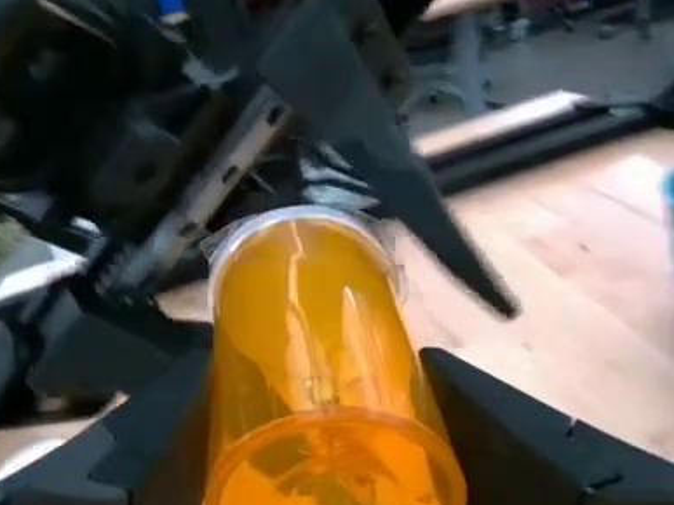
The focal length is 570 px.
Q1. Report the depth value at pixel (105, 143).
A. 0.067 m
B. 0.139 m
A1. B. 0.139 m

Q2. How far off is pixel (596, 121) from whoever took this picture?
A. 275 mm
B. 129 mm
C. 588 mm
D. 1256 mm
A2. C. 588 mm

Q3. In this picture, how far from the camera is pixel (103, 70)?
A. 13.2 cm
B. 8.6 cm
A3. A. 13.2 cm

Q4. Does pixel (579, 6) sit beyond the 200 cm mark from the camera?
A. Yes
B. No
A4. A. Yes

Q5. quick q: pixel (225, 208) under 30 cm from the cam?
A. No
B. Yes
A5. B. Yes

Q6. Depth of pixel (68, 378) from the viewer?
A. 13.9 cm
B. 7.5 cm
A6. A. 13.9 cm

